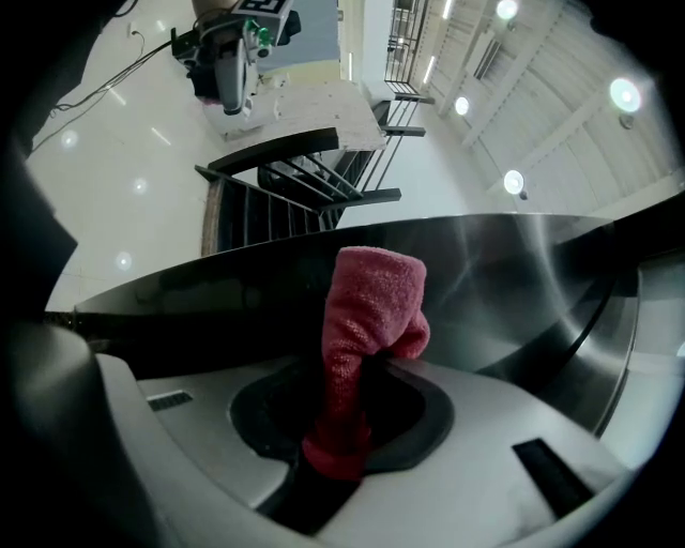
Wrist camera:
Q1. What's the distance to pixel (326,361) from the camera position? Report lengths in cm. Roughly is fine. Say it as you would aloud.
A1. Nine centimetres

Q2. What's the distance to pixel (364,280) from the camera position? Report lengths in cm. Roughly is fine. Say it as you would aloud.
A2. Nine centimetres

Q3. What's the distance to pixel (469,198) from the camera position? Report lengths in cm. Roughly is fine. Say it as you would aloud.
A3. Three hundred thirty-six centimetres

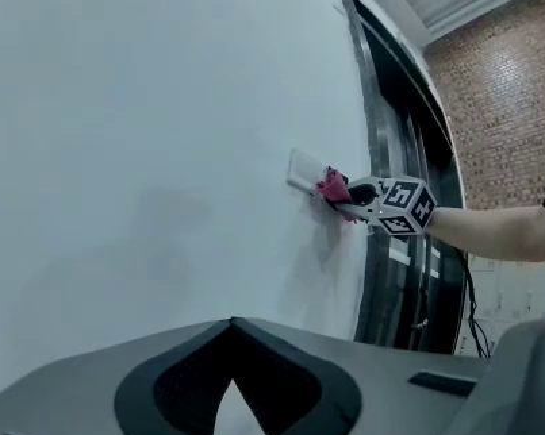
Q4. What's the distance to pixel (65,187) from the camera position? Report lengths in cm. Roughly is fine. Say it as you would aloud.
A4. Nineteen centimetres

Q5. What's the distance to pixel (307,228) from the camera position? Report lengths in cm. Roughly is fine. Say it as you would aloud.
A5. Forty-three centimetres

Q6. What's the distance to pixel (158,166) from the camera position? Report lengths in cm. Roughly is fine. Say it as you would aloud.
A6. Twenty-seven centimetres

